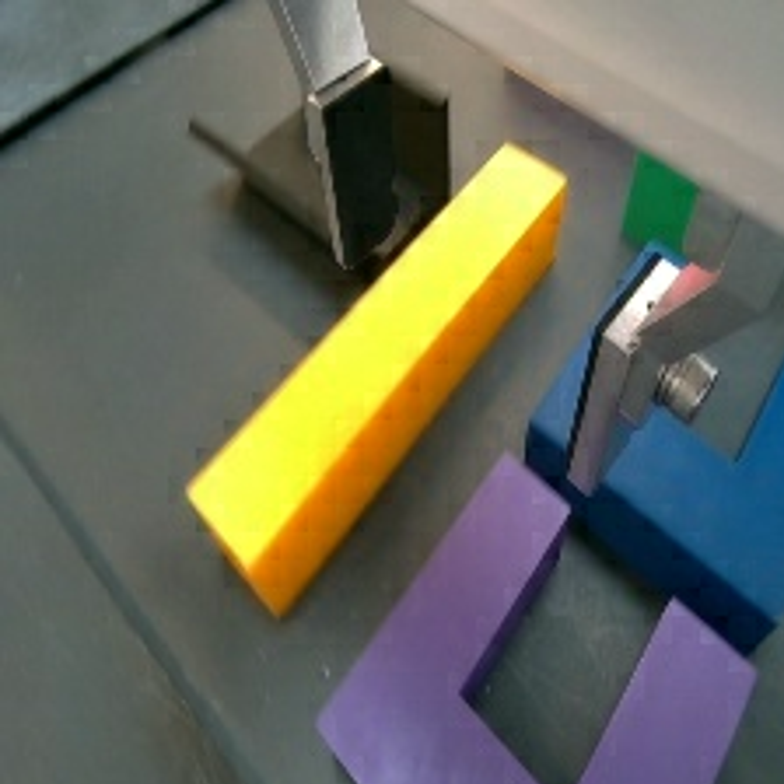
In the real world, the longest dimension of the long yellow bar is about 19.9cm.
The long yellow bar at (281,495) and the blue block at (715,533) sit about 15.4cm from each other.
